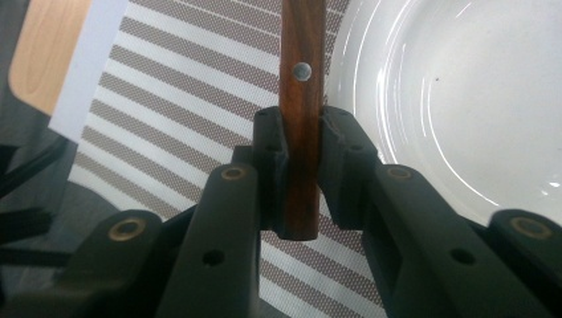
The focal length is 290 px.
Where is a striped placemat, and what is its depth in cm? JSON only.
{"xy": [190, 77], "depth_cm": 20.0}
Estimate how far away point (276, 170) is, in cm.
8.2
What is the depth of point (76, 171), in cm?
22.9
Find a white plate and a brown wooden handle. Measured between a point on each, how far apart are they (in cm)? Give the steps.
White plate: at (446, 78), depth ≈ 15.0 cm
Brown wooden handle: at (302, 13), depth ≈ 8.6 cm
Difference across the image ≈ 8.0 cm
Depth difference = 15.0 − 8.6 = 6.4 cm
Distance = √(difference across the image² + depth difference²) = √(8.0² + 6.4²) = 10.2 cm
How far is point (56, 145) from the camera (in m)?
1.174
